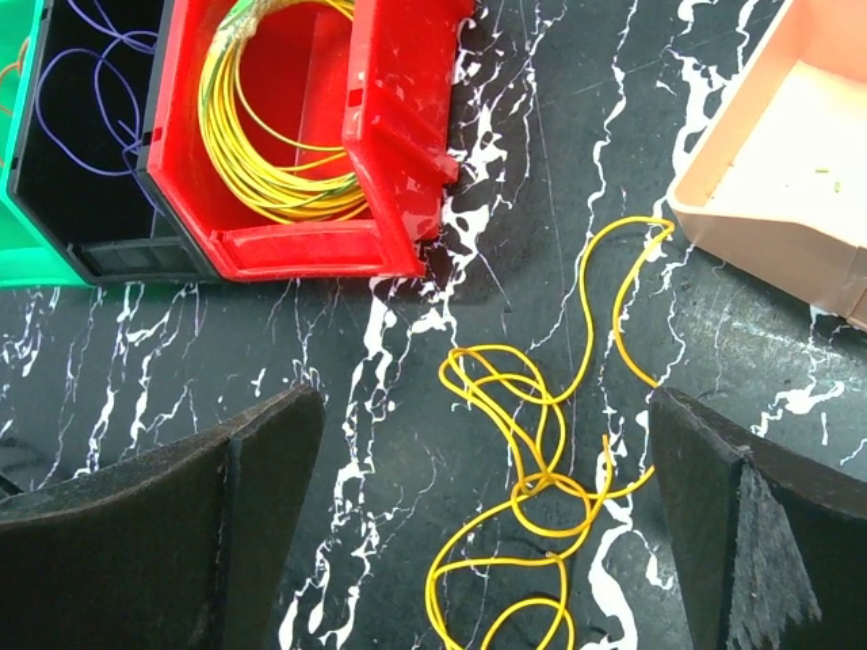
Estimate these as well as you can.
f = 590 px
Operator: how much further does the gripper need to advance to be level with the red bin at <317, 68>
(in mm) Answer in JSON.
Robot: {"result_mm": 249}
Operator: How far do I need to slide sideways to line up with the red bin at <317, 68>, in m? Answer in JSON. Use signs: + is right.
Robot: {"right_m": -0.100}
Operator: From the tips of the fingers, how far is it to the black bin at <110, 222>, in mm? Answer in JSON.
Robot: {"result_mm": 321}
